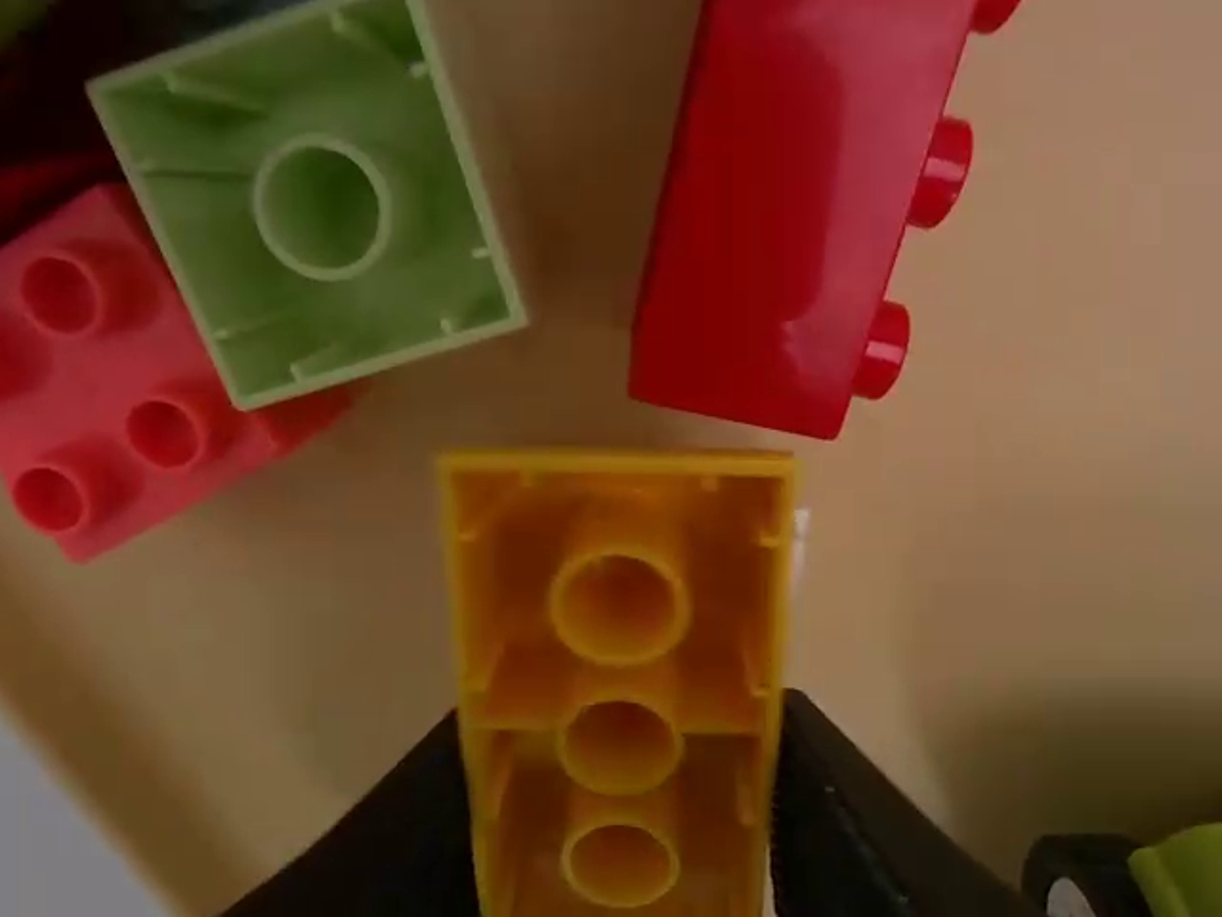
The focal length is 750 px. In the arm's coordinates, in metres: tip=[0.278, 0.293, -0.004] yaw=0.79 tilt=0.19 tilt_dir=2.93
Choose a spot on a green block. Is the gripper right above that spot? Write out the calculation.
Green block: at (294, 151)
Spot straight below the gripper: (631, 736)
Error right in the picture: about -0.030 m
Error up in the picture: about 0.069 m
Picture right, in the arm's axes = (cos(yaw), sin(yaw)) = (cos(0.79), sin(0.79)) = (0.704, 0.710)
Picture up, in the arm's axes = (-sin(yaw), cos(yaw)) = (-0.710, 0.704)
Move = error right * picture right + error up * picture up = -0.030 * (0.704, 0.710) + 0.069 * (-0.710, 0.704) = (-0.070, 0.027) m
New position = tip + move = (0.278, 0.293) + (-0.070, 0.027) = (0.208, 0.320) m
Length of the move = sqrt((-0.070)^2 + 0.027^2) = 0.075 m
Lined up (within 0.02 m)? 0.075 >= 0.02, so no
